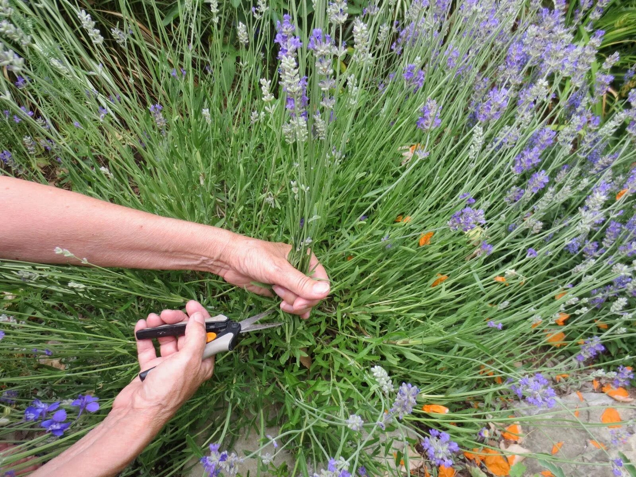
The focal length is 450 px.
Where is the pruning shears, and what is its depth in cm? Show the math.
Location: (214, 332)
Edges: (138, 339), (282, 324)
Span in pixels = sqrt((282 - 138)**2 + (339 - 324)**2) = 145 px
Actual span ~ 15.5 cm
Depth = focal length * actual span / span in pixels = 450 * 15.5 / 145 = 48.1 cm
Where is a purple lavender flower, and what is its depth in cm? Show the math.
Location: (536, 391)
Edges: (518, 383), (556, 401)
Span in pixels = sqrt((556 - 518)**2 + (401 - 383)**2) = 42 px
Actual span ~ 4.4 cm
Depth = focal length * actual span / span in pixels = 450 * 4.4 / 42 = 47.1 cm
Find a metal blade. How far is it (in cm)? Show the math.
Location: (259, 327)
Edges: (240, 329), (282, 323)
Span in pixels = sqrt((282 - 240)**2 + (329 - 323)**2) = 42 px
Actual span ~ 4.7 cm
Depth = focal length * actual span / span in pixels = 450 * 4.7 / 42 = 50.4 cm
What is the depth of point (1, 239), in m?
0.442
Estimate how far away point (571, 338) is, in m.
0.721
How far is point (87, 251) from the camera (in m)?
0.478
